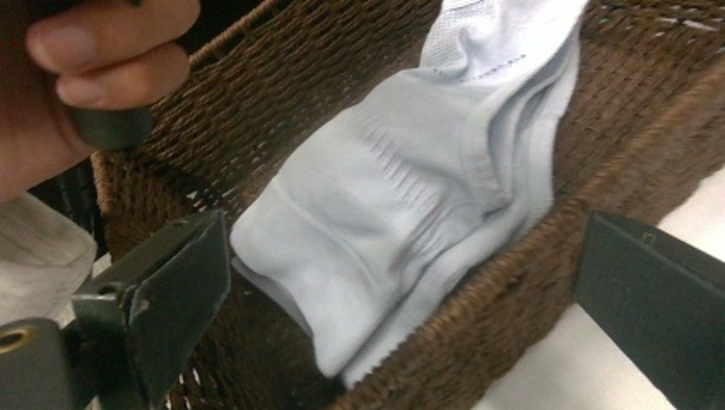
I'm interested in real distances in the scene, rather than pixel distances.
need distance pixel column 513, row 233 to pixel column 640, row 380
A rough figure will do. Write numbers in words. Nine centimetres.
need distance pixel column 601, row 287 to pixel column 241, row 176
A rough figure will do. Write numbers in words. Thirty centimetres.
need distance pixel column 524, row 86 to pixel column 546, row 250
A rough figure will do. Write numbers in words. Sixteen centimetres.
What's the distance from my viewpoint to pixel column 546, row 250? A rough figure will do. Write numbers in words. Eleven centimetres.
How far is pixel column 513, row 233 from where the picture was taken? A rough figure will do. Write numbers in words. Twenty centimetres.
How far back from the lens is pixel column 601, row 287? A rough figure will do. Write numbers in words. Eight centimetres.
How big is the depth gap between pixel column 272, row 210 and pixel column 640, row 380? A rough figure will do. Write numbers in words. Seven centimetres.
